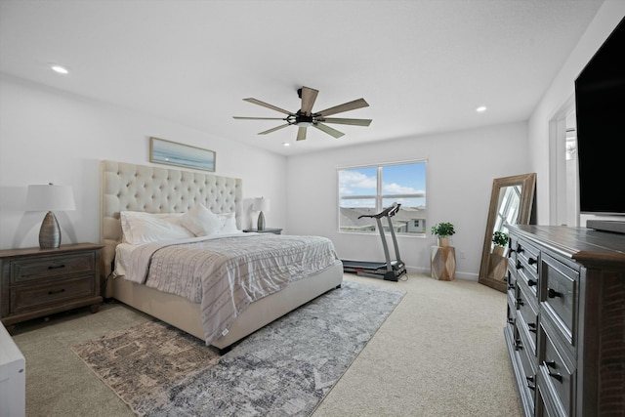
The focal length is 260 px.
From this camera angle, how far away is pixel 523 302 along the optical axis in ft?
4.94

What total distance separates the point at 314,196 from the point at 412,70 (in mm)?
3792

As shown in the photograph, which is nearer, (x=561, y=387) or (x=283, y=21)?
(x=561, y=387)

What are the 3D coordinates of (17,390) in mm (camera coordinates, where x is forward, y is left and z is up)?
(1141, 1298, -798)

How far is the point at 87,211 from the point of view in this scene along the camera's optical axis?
3217mm

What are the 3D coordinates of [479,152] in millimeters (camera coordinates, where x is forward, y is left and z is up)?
(4336, -2781, 930)

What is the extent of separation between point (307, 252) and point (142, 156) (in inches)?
109

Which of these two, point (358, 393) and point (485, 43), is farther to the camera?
point (485, 43)

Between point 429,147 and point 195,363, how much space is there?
469 centimetres

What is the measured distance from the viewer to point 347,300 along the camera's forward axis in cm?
334

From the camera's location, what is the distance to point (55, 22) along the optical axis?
6.34ft

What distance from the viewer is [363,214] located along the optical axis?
5.61m

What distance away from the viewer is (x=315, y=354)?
2.12m

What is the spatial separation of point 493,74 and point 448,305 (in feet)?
8.60

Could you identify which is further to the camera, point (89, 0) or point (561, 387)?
point (89, 0)

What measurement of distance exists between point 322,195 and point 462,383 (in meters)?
4.52

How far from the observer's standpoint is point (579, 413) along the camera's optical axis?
73 cm

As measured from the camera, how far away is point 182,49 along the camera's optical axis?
2256mm

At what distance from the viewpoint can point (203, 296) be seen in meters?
2.09

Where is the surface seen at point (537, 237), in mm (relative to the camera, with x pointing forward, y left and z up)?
(1174, -1018, -132)

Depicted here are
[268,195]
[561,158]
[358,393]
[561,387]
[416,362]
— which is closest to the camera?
[561,387]

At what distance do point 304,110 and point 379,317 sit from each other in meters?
2.38

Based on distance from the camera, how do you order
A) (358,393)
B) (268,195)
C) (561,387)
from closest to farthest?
(561,387)
(358,393)
(268,195)
